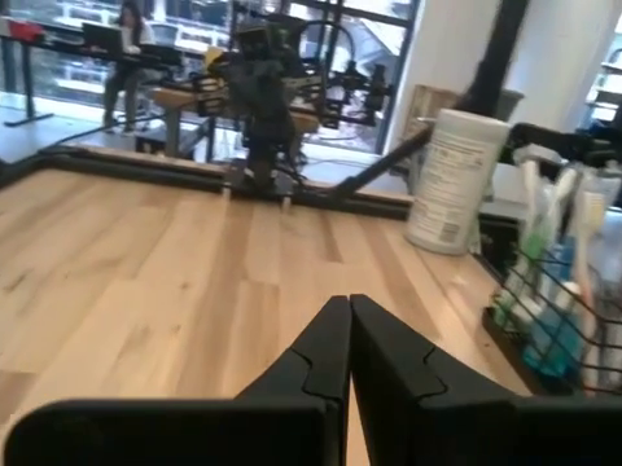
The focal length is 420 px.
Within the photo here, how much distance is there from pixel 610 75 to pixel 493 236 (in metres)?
4.793

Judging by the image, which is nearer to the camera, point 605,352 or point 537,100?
point 605,352

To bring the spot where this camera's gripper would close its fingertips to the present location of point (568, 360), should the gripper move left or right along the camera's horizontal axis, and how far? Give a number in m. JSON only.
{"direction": "right", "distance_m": 0.220}

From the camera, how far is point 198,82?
59.5 centimetres

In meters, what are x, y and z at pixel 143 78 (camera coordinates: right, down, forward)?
(-1.693, -1.561, 4.237)

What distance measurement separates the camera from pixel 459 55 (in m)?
4.612

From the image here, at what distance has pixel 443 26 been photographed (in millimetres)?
4543

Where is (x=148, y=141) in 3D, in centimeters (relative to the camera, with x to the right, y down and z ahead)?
(-98.9, -55.5, 255.7)

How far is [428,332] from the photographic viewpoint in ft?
1.487

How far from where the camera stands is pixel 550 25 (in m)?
4.205

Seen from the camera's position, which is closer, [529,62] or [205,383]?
[205,383]

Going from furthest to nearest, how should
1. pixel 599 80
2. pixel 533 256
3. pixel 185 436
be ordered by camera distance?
pixel 599 80
pixel 533 256
pixel 185 436

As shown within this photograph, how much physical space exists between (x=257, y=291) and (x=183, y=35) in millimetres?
4498

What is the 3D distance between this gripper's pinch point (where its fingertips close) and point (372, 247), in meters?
0.540

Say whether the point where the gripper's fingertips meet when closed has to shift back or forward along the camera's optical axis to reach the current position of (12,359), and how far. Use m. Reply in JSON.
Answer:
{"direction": "forward", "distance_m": 0.206}

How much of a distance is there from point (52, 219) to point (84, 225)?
0.042 meters

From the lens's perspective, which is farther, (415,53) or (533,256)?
(415,53)

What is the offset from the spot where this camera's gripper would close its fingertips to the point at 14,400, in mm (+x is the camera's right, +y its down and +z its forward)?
(-213, 95, 174)

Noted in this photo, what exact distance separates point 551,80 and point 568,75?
0.509ft

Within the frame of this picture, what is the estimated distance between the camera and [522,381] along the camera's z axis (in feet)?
1.316

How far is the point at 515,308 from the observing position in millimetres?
443

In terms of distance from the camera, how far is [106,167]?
73.2 centimetres

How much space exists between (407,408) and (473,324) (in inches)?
18.25

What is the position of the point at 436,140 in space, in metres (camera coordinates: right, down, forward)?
(0.190, -0.141, 0.638)

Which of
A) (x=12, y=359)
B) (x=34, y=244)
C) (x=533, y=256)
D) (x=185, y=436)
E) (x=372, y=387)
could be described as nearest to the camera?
(x=185, y=436)

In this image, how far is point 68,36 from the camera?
402.0 cm

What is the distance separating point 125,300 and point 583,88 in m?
5.119
